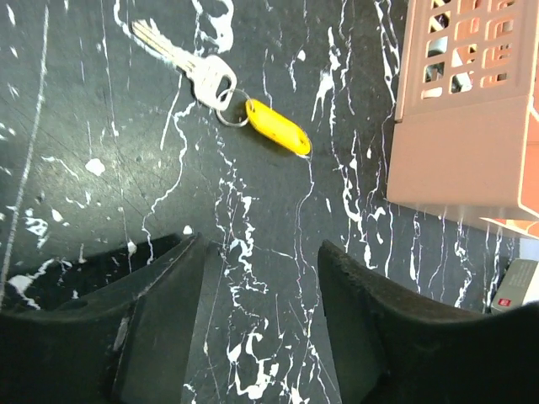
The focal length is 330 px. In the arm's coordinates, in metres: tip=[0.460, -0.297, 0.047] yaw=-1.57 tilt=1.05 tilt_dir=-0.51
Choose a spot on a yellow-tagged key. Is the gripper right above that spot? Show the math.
Yellow-tagged key: pixel (264, 119)
Where the gripper would land: (225, 240)
Gap right in the picture ≈ 0.015 m
Gap up in the picture ≈ 0.062 m
Picture right, in the arm's axes = (cos(yaw), sin(yaw)) = (cos(-1.57), sin(-1.57)) = (0.001, -1.000)
Picture up, in the arm's axes = (-sin(yaw), cos(yaw)) = (1.000, 0.001)
Move = gap right × picture right + gap up × picture up = 0.015 × (0.001, -1.000) + 0.062 × (1.000, 0.001) = (0.062, -0.015) m
Target = tip + move = (0.460, -0.297) + (0.062, -0.015) = (0.522, -0.312) m
Length of the move = √(0.062² + (-0.015)²) = 0.064 m
Lined up (within 0.02 m)? 0.064 ≥ 0.02, so no
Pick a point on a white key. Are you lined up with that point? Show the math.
White key: pixel (206, 71)
Where the gripper would land: (225, 240)
Gap right in the picture ≈ -0.014 m
Gap up in the picture ≈ 0.082 m
Picture right, in the arm's axes = (cos(yaw), sin(yaw)) = (cos(-1.57), sin(-1.57)) = (0.001, -1.000)
Picture up, in the arm's axes = (-sin(yaw), cos(yaw)) = (1.000, 0.001)
Move = gap right × picture right + gap up × picture up = -0.014 × (0.001, -1.000) + 0.082 × (1.000, 0.001) = (0.082, 0.014) m
Target = tip + move = (0.460, -0.297) + (0.082, 0.014) = (0.542, -0.283) m
Length of the move = √(0.082² + 0.014²) = 0.083 m
Lined up (within 0.02 m)? 0.083 ≥ 0.02, so no
